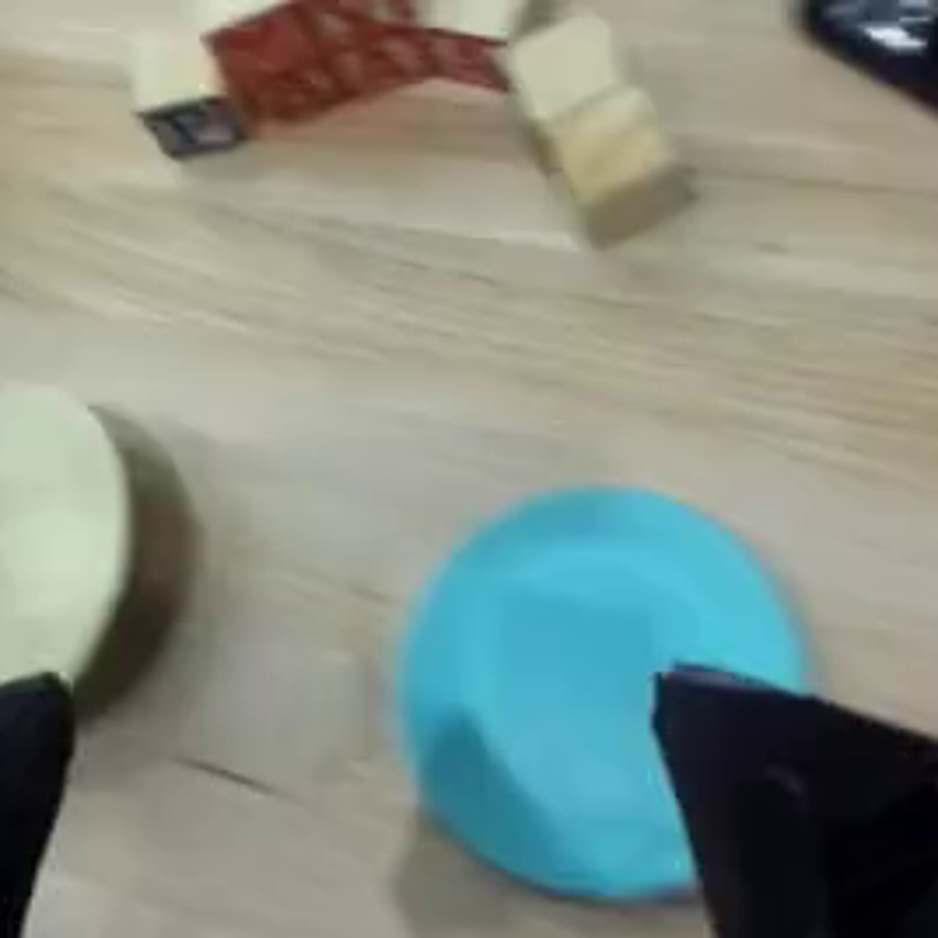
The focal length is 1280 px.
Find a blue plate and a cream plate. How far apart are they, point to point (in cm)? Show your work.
Blue plate: pixel (568, 684), depth ≈ 36.7 cm
Cream plate: pixel (33, 544), depth ≈ 41.4 cm
Gap in the image plane ≈ 17.1 cm
Depth gap = 41.4 − 36.7 = 4.7 cm
Distance = √(gap in the image plane² + depth gap²) = √(17.1² + 4.7²) = 17.7 cm
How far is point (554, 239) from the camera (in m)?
0.399
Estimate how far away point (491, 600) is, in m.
0.377
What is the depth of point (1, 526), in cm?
42.2
